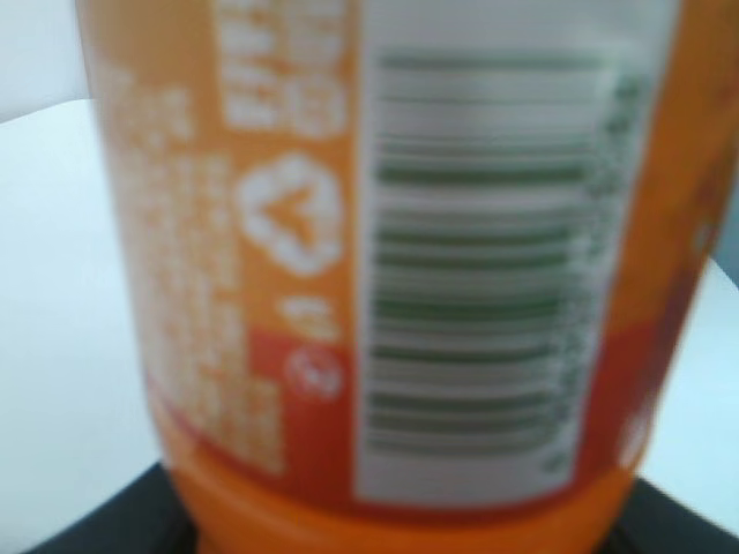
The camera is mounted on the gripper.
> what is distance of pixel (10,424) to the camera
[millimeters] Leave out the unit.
205
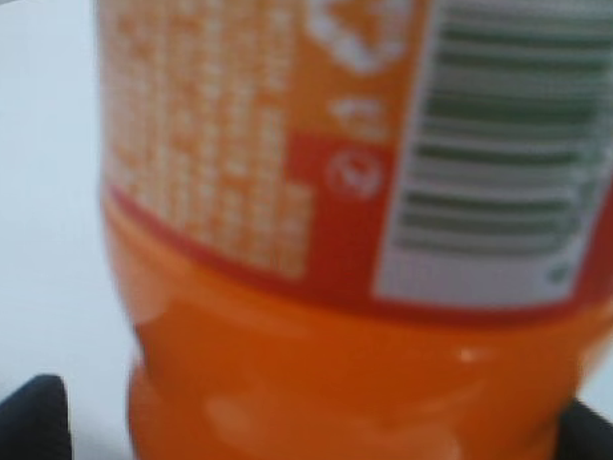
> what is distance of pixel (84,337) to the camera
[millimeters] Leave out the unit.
212
